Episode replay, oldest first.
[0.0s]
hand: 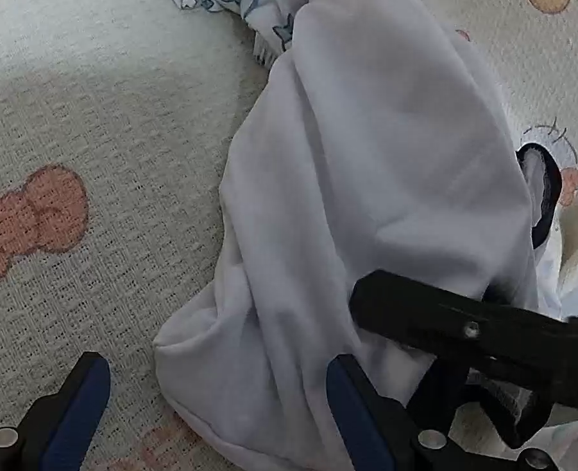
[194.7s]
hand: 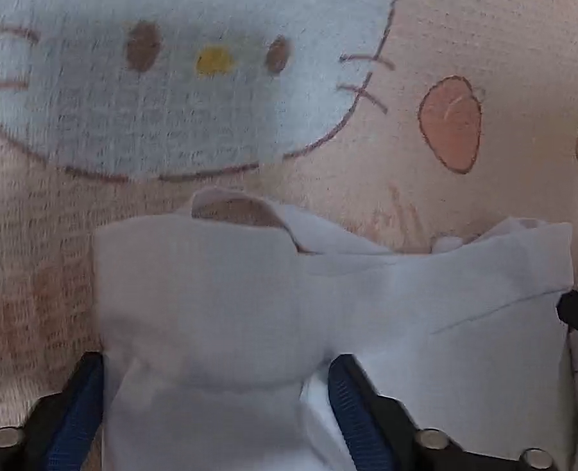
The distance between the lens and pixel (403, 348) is 17 cm.
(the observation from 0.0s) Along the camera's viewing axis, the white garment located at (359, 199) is 13 cm out.
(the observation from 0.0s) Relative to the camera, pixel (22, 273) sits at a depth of 12 cm.
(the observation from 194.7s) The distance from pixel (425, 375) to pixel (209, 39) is 17 cm.
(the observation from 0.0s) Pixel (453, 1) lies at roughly 38 cm from the camera.
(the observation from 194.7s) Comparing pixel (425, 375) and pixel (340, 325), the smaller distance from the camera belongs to pixel (340, 325).
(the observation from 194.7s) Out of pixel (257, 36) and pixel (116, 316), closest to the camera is pixel (116, 316).
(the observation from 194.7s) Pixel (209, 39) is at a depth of 12 cm.
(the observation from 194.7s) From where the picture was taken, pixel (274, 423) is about 13 cm away.
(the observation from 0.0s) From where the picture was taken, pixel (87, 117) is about 15 cm away.
